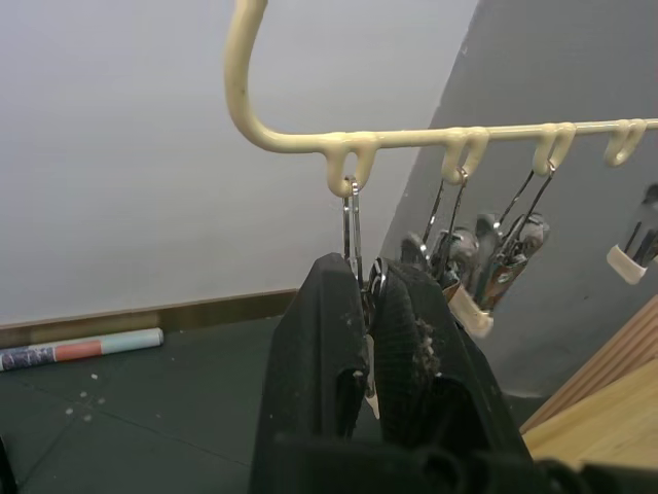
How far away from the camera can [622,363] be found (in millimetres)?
422

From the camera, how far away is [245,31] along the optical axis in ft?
0.295

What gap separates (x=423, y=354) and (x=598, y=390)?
41.6cm

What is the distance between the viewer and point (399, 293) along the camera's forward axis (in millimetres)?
81

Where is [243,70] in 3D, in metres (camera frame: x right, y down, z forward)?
(-0.022, -0.045, 0.102)

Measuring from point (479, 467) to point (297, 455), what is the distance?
25 millimetres

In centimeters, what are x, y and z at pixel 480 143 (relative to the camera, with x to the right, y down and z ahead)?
(5.6, -3.8, 14.5)

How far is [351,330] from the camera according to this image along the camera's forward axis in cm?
6.8

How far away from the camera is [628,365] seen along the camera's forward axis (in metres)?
0.419

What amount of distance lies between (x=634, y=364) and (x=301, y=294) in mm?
490

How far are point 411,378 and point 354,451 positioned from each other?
1.8cm

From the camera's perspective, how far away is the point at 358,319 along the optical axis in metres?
0.071

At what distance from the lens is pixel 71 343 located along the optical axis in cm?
90.5

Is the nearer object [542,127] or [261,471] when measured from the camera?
[261,471]

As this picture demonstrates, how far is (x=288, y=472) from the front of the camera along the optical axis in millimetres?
50

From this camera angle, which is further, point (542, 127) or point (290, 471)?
point (542, 127)

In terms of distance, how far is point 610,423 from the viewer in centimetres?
33.1

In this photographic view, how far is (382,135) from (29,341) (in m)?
1.015

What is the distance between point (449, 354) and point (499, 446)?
1.6cm

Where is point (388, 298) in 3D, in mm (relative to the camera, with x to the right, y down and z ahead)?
(13, 11, 84)

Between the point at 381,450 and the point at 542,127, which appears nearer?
the point at 381,450
